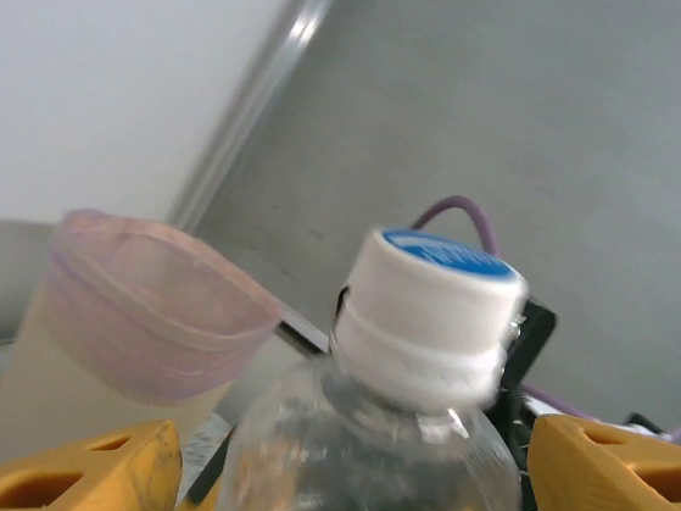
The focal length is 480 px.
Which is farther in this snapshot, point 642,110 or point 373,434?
point 642,110

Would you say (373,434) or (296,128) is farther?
(296,128)

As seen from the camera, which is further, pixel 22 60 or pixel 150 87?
pixel 150 87

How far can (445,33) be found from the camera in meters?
0.849

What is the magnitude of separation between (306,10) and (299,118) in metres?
0.197

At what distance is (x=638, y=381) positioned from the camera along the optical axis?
2.463ft

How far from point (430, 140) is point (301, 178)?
0.260 m

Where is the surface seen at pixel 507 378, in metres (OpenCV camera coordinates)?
(0.091, 0.067, 0.258)

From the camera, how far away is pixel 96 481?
0.221ft

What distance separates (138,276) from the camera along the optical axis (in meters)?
0.681

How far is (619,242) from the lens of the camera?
2.483 feet

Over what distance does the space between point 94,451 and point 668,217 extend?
2.812ft

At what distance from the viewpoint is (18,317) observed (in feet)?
2.624

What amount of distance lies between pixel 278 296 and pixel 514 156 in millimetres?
516

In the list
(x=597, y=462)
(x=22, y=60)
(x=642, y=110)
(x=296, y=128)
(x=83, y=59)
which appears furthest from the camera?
(x=296, y=128)

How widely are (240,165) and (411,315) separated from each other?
3.122ft

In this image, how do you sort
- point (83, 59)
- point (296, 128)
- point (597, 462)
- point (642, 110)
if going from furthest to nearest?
point (296, 128), point (642, 110), point (83, 59), point (597, 462)

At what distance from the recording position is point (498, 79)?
2.686 feet

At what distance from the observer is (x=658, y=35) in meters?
0.730

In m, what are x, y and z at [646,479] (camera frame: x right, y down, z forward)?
(0.045, 0.033, 0.069)

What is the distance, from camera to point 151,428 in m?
0.086

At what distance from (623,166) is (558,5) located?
28.5 centimetres

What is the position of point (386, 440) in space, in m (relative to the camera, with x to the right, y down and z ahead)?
(0.008, 0.033, 0.085)
